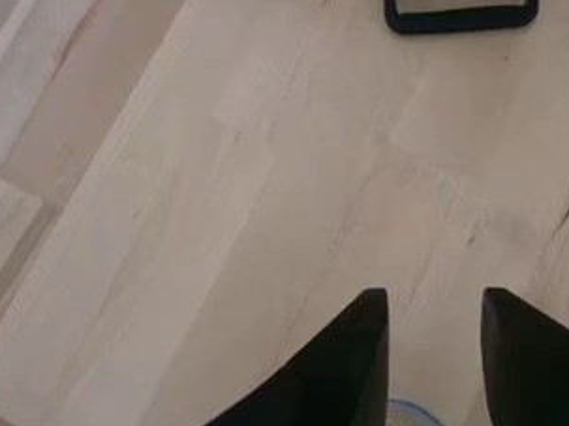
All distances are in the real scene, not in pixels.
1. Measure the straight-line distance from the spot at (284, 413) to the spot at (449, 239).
24.1 cm
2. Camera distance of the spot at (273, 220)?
31.3 cm
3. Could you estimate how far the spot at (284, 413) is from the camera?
6.3 cm
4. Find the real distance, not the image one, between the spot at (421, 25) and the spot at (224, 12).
10.9 cm
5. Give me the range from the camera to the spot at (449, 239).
29.0 cm
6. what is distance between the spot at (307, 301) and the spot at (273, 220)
4.4 cm
